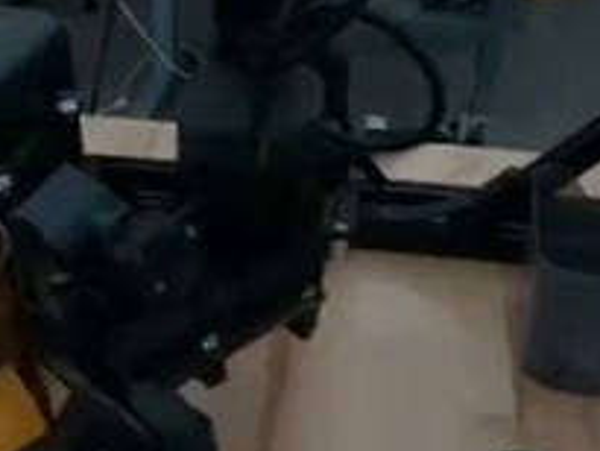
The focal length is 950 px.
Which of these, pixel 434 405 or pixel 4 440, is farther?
pixel 434 405

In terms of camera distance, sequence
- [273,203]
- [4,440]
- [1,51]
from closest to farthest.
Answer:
[4,440] < [273,203] < [1,51]

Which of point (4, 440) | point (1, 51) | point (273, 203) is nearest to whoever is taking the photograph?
point (4, 440)

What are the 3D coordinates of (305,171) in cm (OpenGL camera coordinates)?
(0.1, 2.2, -40.0)

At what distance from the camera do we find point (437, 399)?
54.2 cm

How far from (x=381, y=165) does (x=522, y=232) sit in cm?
14.6

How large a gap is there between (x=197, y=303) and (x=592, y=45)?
11.192ft

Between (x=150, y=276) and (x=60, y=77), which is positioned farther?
(x=60, y=77)

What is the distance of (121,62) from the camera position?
3132mm

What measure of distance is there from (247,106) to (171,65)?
8.840 feet

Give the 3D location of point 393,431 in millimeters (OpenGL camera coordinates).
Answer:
(50, -113, -514)

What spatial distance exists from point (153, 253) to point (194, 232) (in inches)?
1.23

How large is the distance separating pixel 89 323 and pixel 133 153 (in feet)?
1.375

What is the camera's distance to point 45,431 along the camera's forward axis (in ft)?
1.179

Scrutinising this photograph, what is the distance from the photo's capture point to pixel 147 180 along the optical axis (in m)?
0.726

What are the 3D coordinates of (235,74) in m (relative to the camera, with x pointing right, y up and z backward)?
(-0.027, 0.060, -0.391)

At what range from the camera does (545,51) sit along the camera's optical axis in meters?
3.491

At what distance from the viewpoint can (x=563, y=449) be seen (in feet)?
1.681

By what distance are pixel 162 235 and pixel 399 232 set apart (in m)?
0.327

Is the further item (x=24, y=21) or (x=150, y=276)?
(x=24, y=21)

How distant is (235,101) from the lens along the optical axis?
382 mm

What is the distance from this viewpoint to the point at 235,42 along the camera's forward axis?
39.6 cm

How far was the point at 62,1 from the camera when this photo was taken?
139.00 inches
